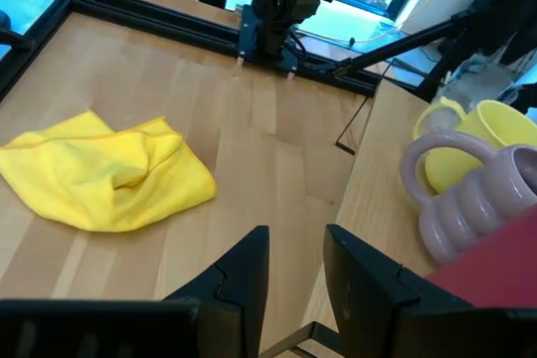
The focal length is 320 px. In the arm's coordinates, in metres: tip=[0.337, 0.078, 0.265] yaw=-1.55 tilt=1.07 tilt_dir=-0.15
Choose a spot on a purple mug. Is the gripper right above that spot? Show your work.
Purple mug: pixel (488, 194)
Where the gripper would land: below the image
Offset right in the image ≈ 0.178 m
Offset up in the image ≈ 0.092 m
Image right, in the arm's axes = (cos(yaw), sin(yaw)) = (cos(-1.55), sin(-1.55)) = (0.021, -1.000)
Image up, in the arm's axes = (-sin(yaw), cos(yaw)) = (1.000, 0.021)
Move = offset right · image right + offset up · image up = 0.178 · (0.021, -1.000) + 0.092 · (1.000, 0.021) = (0.096, -0.176) m
New position = tip + move = (0.337, 0.078) + (0.096, -0.176) = (0.433, -0.098) m
Distance to move = √(0.096² + (-0.176)²) = 0.200 m
Lined up (within 0.02 m)? 0.200 ≥ 0.02, so no
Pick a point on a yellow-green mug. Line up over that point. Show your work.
Yellow-green mug: pixel (503, 125)
Where the gripper would land: below the image
Offset right in the image ≈ 0.265 m
Offset up in the image ≈ 0.206 m
Image right, in the arm's axes = (cos(yaw), sin(yaw)) = (cos(-1.55), sin(-1.55)) = (0.021, -1.000)
Image up, in the arm's axes = (-sin(yaw), cos(yaw)) = (1.000, 0.021)
Move = offset right · image right + offset up · image up = 0.265 · (0.021, -1.000) + 0.206 · (1.000, 0.021) = (0.212, -0.261) m
New position = tip + move = (0.337, 0.078) + (0.212, -0.261) = (0.549, -0.183) m
Distance to move = √(0.212² + (-0.261)²) = 0.336 m
Lined up already (within 0.02 m)? 0.336 ≥ 0.02, so no
